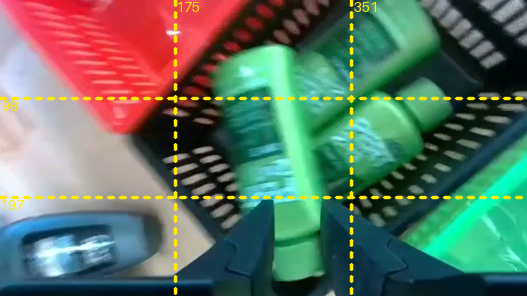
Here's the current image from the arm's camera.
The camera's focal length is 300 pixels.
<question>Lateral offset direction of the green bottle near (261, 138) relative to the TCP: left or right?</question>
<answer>Left.</answer>
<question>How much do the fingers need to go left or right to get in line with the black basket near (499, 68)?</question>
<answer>Right 9.2 cm.</answer>
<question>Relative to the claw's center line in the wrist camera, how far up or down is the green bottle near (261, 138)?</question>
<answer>Up 2.2 cm.</answer>
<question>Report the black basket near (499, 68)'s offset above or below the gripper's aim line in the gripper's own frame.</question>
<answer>Up 4.9 cm.</answer>
